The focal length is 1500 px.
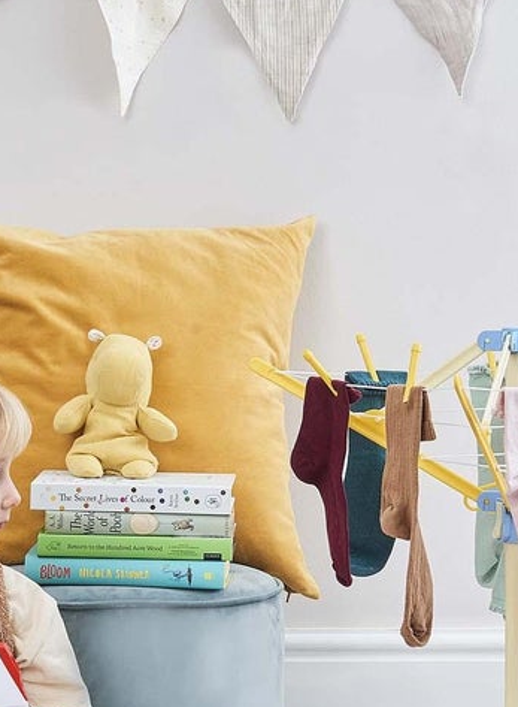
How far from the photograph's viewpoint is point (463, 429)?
2228 millimetres

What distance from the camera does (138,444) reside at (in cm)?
210

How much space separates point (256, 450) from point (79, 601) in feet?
1.19

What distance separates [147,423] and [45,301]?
233 mm

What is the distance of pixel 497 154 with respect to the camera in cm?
232

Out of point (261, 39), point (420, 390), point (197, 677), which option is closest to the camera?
point (420, 390)

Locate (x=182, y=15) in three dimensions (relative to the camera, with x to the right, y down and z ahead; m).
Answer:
(-0.12, -0.52, 2.30)

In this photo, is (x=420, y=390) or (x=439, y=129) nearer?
(x=420, y=390)

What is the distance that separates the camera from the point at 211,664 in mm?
1932

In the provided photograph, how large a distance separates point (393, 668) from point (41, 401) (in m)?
0.68

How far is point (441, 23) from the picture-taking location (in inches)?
90.2

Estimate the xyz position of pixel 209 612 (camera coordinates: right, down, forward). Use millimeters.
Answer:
(-62, 329, 1938)

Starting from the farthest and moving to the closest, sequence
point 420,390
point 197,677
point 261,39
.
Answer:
point 261,39 → point 197,677 → point 420,390

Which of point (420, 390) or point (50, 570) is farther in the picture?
point (50, 570)

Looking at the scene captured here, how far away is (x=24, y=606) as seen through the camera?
1813 millimetres

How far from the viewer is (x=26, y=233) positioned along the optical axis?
221 cm

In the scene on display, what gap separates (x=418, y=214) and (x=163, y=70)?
0.45m

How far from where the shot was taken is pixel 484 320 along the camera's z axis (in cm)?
233

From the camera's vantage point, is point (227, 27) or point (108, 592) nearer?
point (108, 592)

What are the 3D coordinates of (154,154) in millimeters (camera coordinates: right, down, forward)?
(-161, -307, 2323)

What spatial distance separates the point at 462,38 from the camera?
2.29m

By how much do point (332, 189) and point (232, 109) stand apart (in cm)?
20

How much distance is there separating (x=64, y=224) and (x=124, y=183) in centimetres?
11
